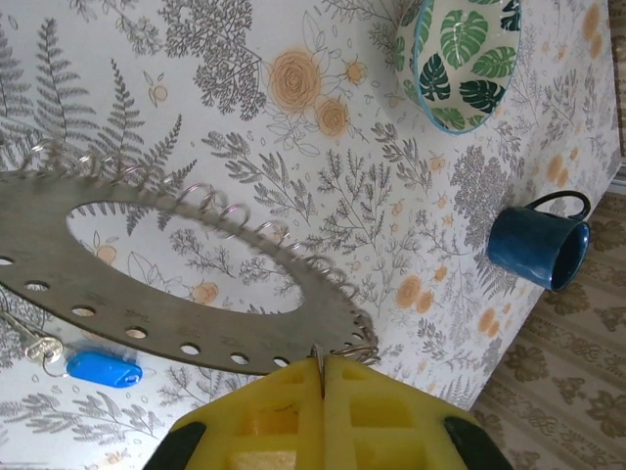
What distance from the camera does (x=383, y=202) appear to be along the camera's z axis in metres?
0.354

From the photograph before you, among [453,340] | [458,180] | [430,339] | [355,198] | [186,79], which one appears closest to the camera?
[186,79]

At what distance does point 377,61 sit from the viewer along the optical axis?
29.7cm

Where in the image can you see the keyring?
(176, 317)

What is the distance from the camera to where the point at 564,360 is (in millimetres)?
639

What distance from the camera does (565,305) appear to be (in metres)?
0.683

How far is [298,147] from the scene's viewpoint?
0.923ft

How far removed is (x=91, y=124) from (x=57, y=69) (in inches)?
1.14

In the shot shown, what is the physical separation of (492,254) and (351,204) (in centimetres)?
26.0

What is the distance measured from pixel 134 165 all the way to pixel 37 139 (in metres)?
0.047

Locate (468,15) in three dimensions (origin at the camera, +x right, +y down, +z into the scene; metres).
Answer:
(0.123, -0.179, 0.306)

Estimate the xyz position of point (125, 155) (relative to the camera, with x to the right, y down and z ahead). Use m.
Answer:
(-0.109, -0.046, 0.216)

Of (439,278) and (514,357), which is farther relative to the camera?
(514,357)

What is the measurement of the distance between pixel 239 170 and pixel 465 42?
22.4cm

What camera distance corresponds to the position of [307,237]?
314 millimetres

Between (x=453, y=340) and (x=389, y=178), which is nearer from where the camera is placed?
(x=389, y=178)

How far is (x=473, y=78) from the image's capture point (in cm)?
32.3

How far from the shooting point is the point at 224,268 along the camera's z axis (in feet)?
0.912
